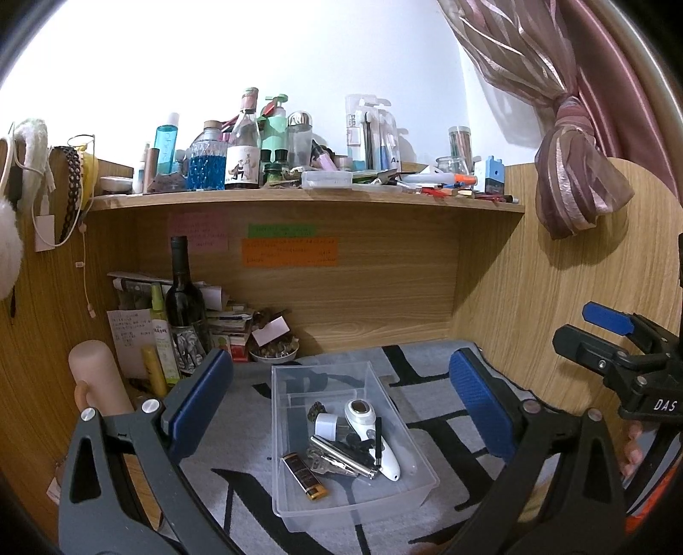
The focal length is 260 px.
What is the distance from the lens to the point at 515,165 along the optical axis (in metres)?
0.401

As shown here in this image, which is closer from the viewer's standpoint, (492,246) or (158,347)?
(158,347)

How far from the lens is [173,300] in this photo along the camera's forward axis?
0.340m

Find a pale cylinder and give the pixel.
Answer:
(100, 379)

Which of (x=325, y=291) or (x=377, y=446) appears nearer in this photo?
(x=377, y=446)

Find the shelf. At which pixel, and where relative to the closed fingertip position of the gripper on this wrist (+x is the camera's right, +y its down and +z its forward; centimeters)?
(298,198), offset (-5.3, -13.4, 19.2)

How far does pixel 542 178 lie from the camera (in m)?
0.260

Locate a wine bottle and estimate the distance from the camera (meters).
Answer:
(184, 308), 0.347 meters

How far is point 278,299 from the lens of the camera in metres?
0.565

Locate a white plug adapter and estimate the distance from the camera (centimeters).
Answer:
[326,423], 31.9 centimeters

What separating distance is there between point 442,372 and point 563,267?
32.4 cm

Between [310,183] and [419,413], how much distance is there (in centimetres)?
39.1

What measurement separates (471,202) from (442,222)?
0.234 metres

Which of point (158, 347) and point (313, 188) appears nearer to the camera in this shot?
point (313, 188)

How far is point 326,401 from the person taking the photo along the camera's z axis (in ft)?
1.355

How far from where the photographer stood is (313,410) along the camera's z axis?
367mm

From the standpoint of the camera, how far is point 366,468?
0.263 meters

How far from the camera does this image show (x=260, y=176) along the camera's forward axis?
14.19 inches

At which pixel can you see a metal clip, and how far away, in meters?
[341, 457], 0.280 meters

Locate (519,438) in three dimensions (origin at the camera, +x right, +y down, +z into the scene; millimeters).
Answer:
(55, 50, 54)

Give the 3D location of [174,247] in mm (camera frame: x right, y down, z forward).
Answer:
(-248, -42, 336)

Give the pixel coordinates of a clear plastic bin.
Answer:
(421, 477)

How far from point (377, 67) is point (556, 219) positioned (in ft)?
1.779
